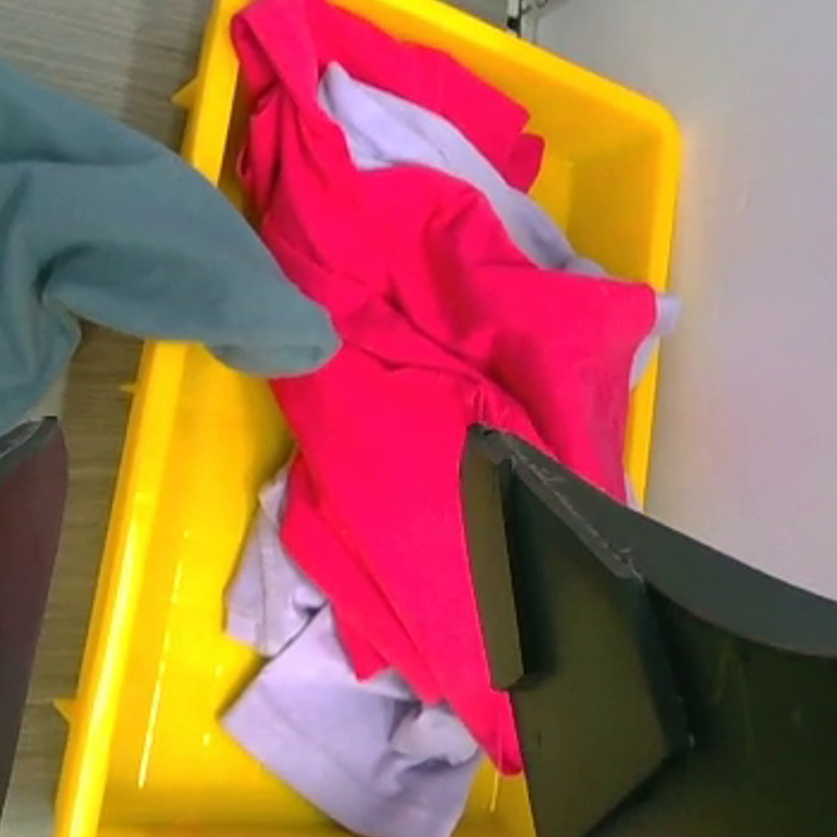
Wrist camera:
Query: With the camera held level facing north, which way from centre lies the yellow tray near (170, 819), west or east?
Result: west
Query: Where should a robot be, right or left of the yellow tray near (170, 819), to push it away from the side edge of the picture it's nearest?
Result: left
